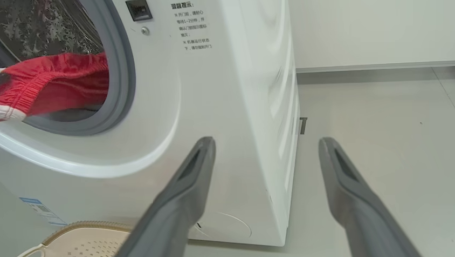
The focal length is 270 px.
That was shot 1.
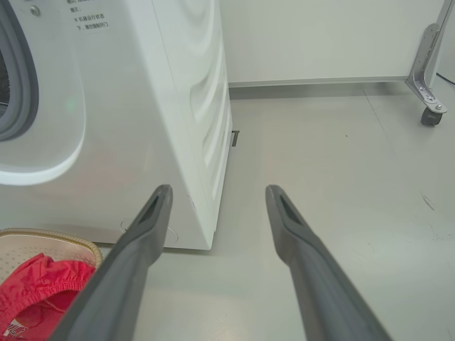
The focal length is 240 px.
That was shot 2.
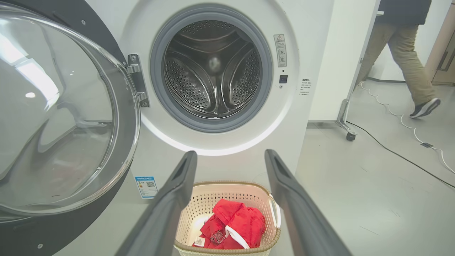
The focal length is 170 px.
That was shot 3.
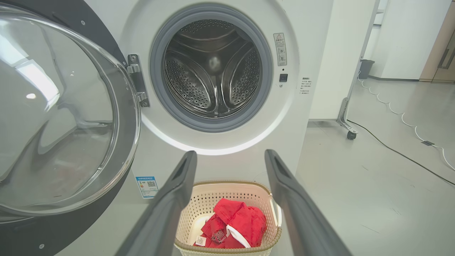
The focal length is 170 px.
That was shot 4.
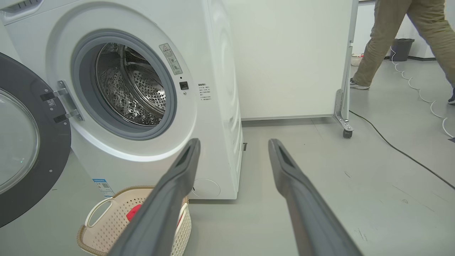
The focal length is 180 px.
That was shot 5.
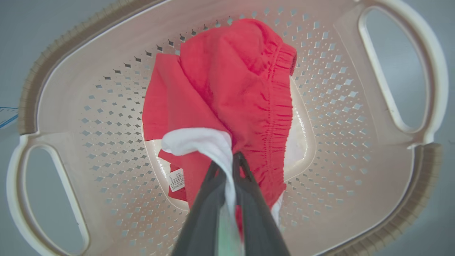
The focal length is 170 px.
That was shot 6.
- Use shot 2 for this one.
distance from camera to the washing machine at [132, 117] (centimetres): 25
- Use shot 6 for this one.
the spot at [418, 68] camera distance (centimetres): 28
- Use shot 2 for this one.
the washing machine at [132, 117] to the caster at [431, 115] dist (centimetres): 79
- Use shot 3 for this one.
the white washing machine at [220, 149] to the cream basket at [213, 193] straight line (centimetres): 15
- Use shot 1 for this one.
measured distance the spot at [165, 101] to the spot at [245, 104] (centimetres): 10
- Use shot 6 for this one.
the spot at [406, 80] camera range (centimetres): 27
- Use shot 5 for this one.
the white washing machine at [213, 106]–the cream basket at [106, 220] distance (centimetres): 49
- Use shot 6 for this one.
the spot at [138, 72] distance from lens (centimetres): 18
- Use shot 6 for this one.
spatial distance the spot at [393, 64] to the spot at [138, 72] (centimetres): 38
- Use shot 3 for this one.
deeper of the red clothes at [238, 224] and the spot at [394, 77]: spot at [394, 77]
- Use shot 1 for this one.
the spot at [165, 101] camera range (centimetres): 33
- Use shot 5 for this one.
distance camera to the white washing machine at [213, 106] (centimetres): 46
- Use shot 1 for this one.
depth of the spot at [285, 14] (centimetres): 58
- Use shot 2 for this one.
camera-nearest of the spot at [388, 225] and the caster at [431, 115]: spot at [388, 225]
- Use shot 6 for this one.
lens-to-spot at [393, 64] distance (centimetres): 27
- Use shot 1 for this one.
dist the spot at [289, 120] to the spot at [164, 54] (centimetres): 35
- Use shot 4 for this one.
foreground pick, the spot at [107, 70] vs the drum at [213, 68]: spot at [107, 70]
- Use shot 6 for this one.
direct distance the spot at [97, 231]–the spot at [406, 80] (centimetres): 48
